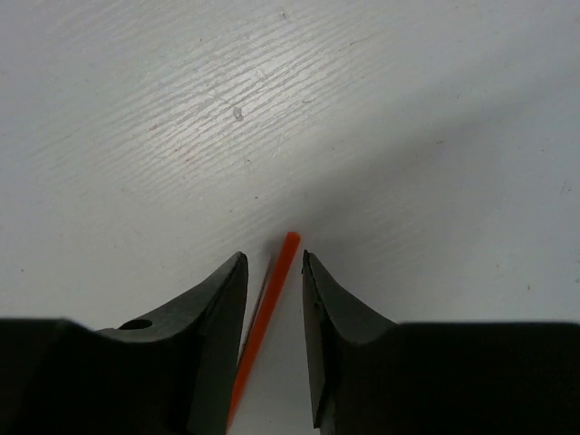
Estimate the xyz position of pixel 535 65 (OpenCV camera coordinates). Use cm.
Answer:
(11.0, -7.0, 15.7)

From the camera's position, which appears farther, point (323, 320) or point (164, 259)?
point (164, 259)

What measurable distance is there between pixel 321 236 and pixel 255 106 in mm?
68

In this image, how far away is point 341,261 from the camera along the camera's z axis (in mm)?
175

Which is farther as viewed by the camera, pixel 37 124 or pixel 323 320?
pixel 37 124

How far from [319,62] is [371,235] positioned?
0.272ft

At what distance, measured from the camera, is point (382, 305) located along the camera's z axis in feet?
0.591

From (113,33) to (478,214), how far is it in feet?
0.614

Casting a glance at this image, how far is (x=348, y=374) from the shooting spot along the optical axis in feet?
0.164

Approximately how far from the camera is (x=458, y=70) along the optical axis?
157 millimetres

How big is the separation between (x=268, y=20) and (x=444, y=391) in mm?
162

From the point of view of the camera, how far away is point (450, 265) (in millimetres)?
176

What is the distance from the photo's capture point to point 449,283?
0.178 metres

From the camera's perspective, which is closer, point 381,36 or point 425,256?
point 381,36

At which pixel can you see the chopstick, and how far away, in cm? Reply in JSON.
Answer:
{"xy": [274, 285], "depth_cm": 17.8}

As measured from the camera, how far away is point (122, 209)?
171 millimetres

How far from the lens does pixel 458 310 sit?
7.11 inches

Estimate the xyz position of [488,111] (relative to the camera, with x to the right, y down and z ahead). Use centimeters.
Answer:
(9.1, -5.1, 16.1)
